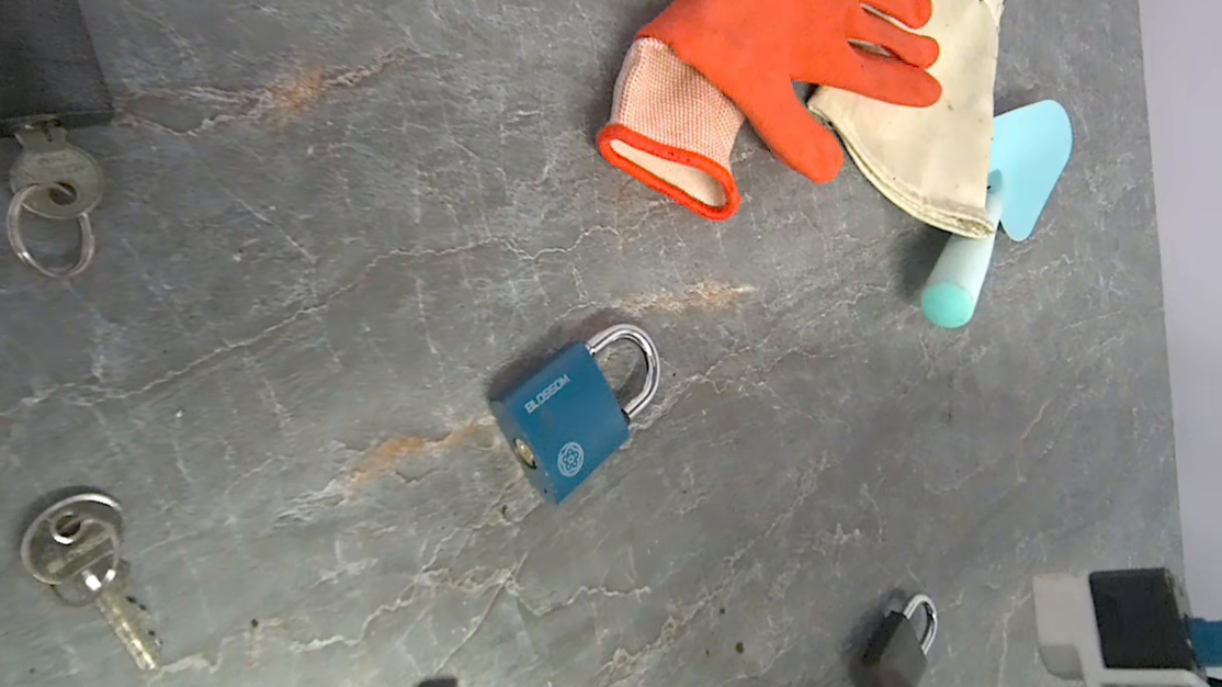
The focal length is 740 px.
**If the black padlock at (2, 59) tows the blue padlock at (573, 410) behind it, which way is the pair heading in the image, left or right?
Options: left | right**
left

**Supposing the image were spun a quarter turn four times, would the black padlock at (2, 59) lie to the left or right of the blue padlock at (573, 410)?
Options: right | left**
left

**If the picture were mirrored top-to-bottom, would the blue padlock at (573, 410) then sit nearer the bottom edge than the black padlock at (2, 59)?
Options: yes | no**
no

